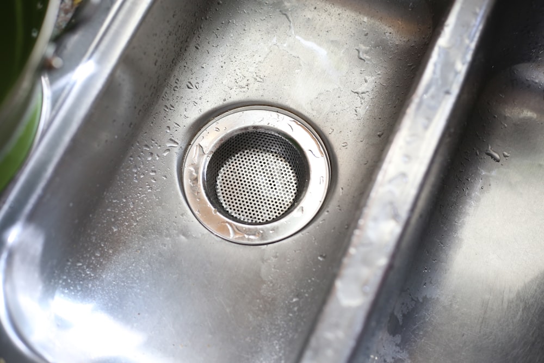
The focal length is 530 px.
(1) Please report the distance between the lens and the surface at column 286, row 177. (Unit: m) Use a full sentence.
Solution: The surface at column 286, row 177 appears at a camera distance of 0.406 m.
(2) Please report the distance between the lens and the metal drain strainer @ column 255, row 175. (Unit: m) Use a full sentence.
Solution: The metal drain strainer @ column 255, row 175 appears at a camera distance of 0.406 m.
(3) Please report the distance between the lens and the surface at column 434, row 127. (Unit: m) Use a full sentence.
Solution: The surface at column 434, row 127 appears at a camera distance of 0.327 m.
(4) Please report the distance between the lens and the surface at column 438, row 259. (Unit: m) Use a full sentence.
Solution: The surface at column 438, row 259 appears at a camera distance of 0.380 m.
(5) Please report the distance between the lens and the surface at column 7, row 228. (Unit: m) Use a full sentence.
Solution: The surface at column 7, row 228 appears at a camera distance of 0.313 m.
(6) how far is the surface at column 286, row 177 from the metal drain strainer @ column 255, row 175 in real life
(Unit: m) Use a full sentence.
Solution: The metal drain strainer @ column 255, row 175 and the surface at column 286, row 177 sit about 0.024 m from each other.
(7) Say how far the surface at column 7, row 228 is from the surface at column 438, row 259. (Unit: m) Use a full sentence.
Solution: Measured in 3D, the distance from the surface at column 7, row 228 to the surface at column 438, row 259 is 0.287 m.
